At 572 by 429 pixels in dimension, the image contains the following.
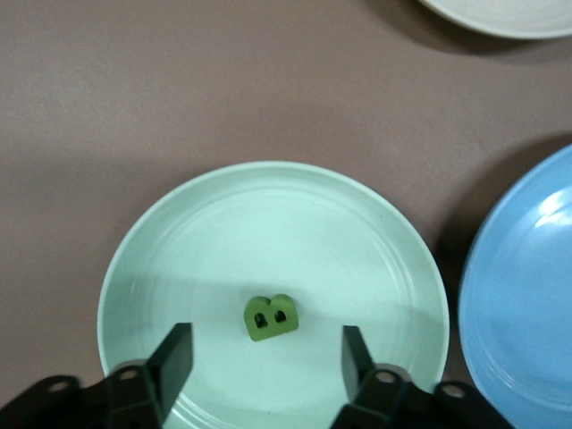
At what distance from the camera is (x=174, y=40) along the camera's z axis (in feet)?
0.64

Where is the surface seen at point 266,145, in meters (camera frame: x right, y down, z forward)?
(-0.013, -0.043, 0.204)

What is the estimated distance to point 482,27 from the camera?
0.594ft

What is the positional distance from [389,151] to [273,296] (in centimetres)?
11.1

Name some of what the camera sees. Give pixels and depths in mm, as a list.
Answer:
- blue plate [528,312]: 201 mm
- pale green plate [142,260]: 198 mm

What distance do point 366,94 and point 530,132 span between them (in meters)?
0.10

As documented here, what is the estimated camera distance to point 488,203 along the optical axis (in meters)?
0.21

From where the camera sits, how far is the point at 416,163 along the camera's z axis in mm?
206

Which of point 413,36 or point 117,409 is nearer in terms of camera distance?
point 117,409

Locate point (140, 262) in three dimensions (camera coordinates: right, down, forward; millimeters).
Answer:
(-85, 25, 198)

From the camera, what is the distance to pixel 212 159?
8.08 inches

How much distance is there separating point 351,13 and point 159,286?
0.19 metres

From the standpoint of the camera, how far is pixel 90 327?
0.719 ft

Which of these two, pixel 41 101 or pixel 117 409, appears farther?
pixel 41 101

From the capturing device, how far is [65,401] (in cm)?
9.8

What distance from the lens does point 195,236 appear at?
204 mm

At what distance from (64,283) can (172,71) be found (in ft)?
0.48

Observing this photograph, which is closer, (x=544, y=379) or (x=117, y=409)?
(x=117, y=409)
